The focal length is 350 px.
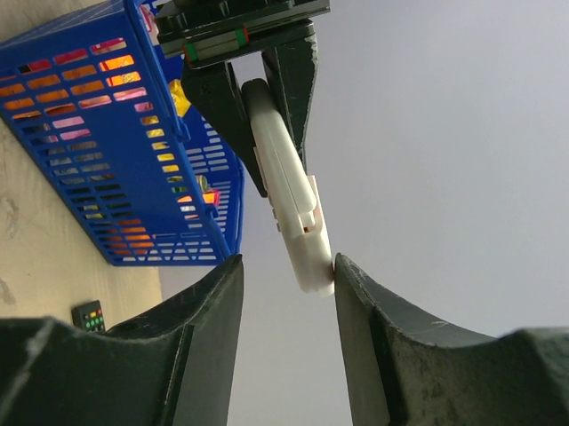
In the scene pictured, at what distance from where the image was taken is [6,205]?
38.7 centimetres

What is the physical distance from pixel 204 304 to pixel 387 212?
25.85 inches

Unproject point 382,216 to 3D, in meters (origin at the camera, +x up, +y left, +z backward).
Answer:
(0.003, -0.185, -0.709)

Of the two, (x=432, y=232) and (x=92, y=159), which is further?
(x=432, y=232)

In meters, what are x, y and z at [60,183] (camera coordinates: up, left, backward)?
(0.046, 0.304, -0.456)

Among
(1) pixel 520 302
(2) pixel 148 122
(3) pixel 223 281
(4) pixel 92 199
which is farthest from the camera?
(1) pixel 520 302

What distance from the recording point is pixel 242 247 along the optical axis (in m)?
0.755

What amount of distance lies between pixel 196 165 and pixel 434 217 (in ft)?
1.615

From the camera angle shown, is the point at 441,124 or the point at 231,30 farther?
the point at 441,124

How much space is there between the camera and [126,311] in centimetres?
59.3

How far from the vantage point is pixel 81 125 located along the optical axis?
39.7 cm

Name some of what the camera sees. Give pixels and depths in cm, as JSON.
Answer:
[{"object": "lid", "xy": [300, 202], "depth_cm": 12.9}]

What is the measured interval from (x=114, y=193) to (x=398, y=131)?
0.539 m

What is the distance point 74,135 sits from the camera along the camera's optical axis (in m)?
0.407

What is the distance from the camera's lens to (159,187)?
0.449 metres

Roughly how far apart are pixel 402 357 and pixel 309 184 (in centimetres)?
9.5

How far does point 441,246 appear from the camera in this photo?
690mm

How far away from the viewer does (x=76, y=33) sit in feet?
1.094
